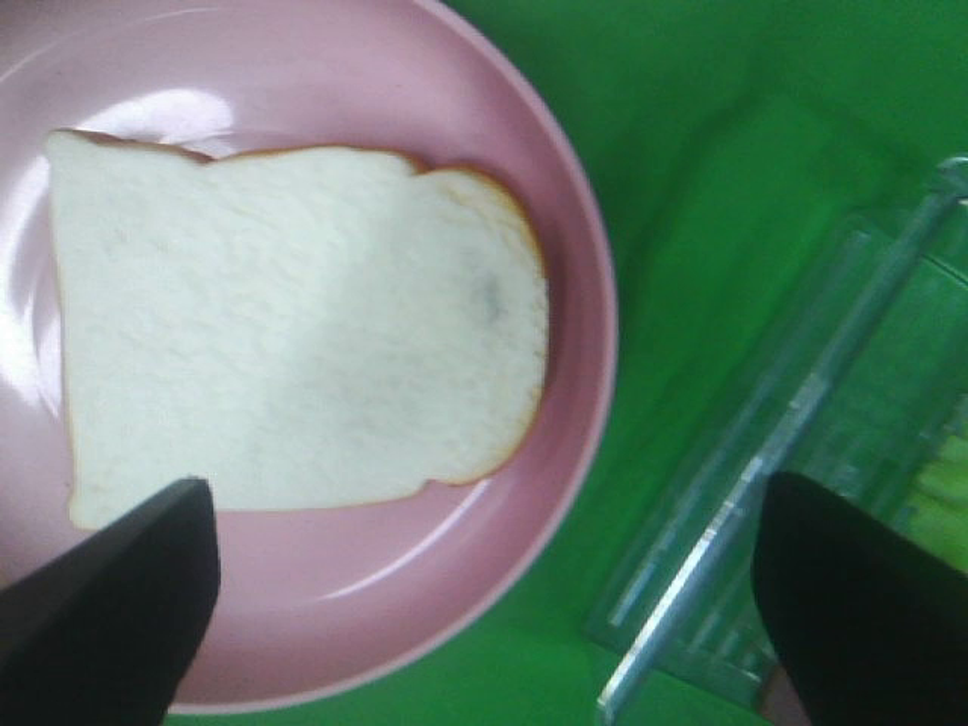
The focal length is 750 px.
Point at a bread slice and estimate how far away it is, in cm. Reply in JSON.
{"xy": [304, 328], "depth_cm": 20.1}
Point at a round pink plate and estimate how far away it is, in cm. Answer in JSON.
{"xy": [335, 596], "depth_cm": 23.6}
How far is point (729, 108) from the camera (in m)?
0.237
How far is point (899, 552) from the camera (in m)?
0.097
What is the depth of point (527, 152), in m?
0.205
